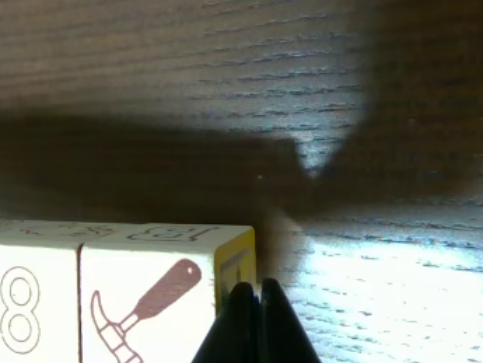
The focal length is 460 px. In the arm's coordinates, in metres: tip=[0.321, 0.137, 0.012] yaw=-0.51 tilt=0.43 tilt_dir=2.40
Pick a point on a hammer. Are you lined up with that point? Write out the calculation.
Hammer: at (182, 278)
Spot straight below the gripper: (282, 263)
Error right in the picture ≈ -0.011 m
Error up in the picture ≈ 0.011 m (as if seen from straight overhead; perspective puts the point's pixel below the landing spot)
Picture right, in the arm's axes = (cos(yaw), sin(yaw)) = (cos(-0.51), sin(-0.51)) = (0.873, -0.488)
Picture up, in the arm's axes = (-sin(yaw), cos(yaw)) = (0.488, 0.873)
Move = error right · picture right + error up · picture up = -0.011 · (0.873, -0.488) + 0.011 · (0.488, 0.873) = (-0.004, 0.015) m
Target = tip + move = (0.321, 0.137) + (-0.004, 0.015) = (0.317, 0.152) m
Length of the move = √((-0.004)² + 0.015²) = 0.016 m
Lined up (within 0.02 m)? 0.016 < 0.02, so yes
